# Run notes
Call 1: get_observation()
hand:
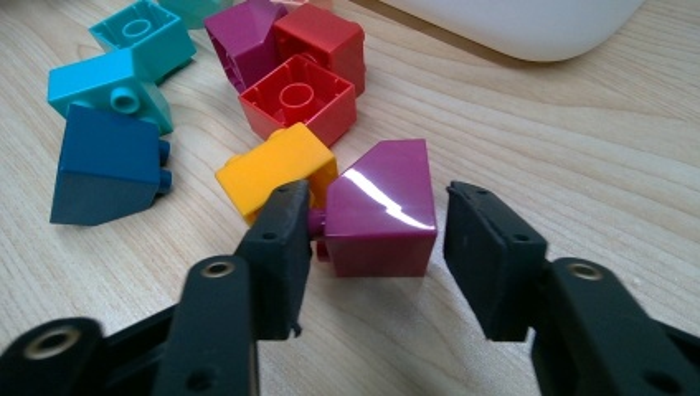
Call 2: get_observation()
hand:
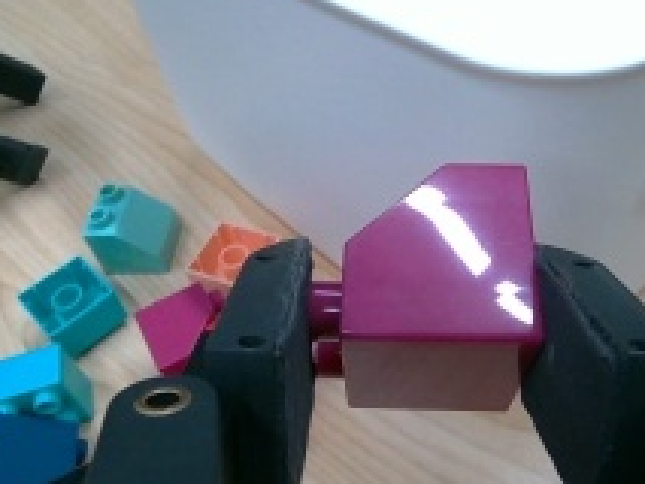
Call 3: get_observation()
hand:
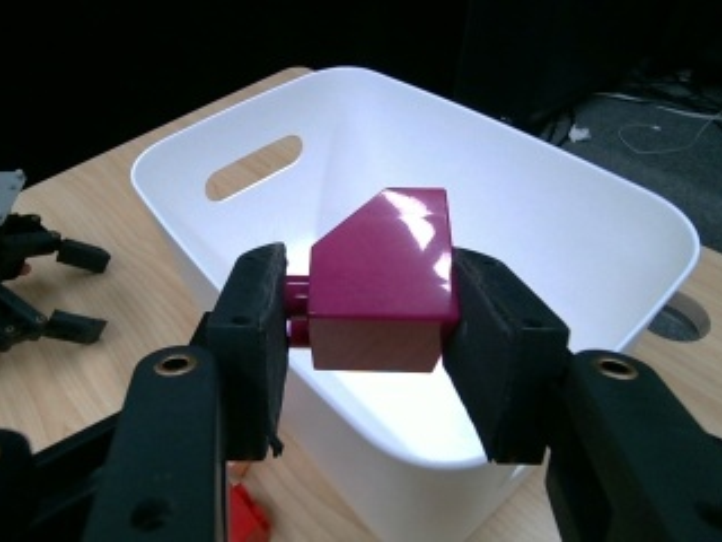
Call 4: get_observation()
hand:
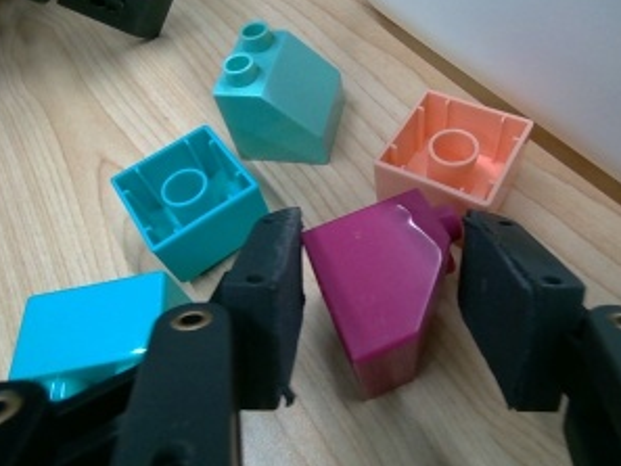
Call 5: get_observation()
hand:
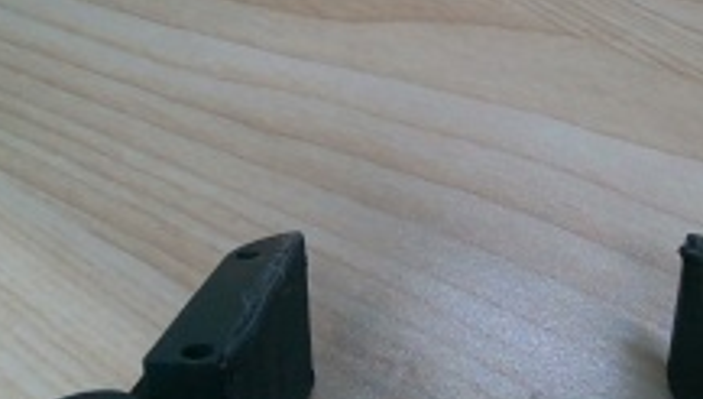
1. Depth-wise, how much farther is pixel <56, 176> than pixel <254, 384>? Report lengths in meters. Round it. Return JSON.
{"estimate_m": 0.07}
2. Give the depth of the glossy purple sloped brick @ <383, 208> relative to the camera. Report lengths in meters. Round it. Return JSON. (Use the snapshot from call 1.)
{"estimate_m": 0.09}
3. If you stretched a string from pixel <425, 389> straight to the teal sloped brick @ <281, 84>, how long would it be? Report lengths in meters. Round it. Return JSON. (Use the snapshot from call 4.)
{"estimate_m": 0.10}
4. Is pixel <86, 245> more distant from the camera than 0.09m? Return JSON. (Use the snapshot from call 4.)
{"estimate": true}
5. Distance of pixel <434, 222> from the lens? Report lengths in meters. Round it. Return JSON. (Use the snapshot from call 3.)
{"estimate_m": 0.11}
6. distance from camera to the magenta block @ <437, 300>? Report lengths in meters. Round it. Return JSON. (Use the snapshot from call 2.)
{"estimate_m": 0.10}
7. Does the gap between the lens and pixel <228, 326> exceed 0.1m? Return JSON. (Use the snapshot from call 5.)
{"estimate": false}
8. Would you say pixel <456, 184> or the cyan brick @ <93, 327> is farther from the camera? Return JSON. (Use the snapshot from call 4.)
{"estimate": "pixel <456, 184>"}
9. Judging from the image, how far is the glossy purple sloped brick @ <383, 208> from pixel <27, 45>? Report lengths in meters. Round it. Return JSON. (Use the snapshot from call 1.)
{"estimate_m": 0.24}
